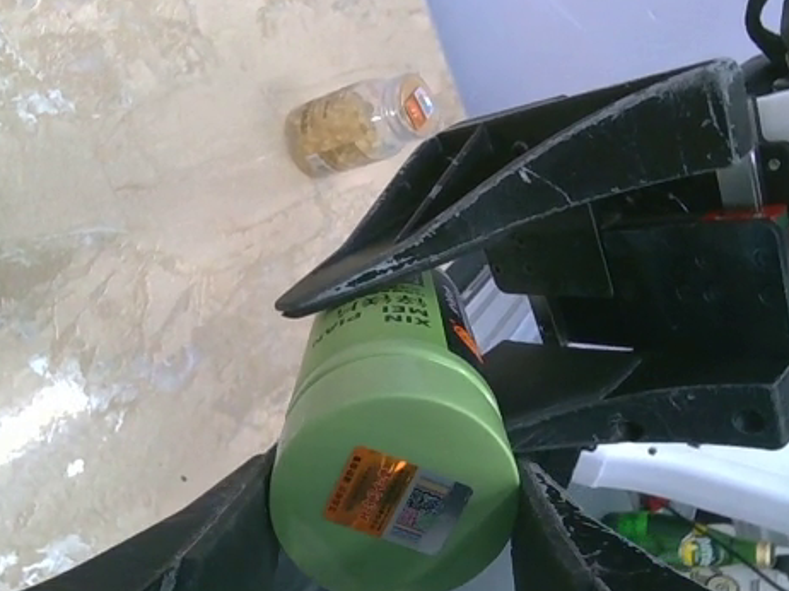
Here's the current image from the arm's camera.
Suppose the image is a map with north at the top. Is the green plastic bottle at (x=393, y=482) north of the small tan bottle at (x=356, y=127)?
no
Judging sizes from this photo as if everything were the same distance away, would you underestimate or overestimate the size of the small tan bottle at (x=356, y=127) relative to the green plastic bottle at (x=393, y=482)?
underestimate
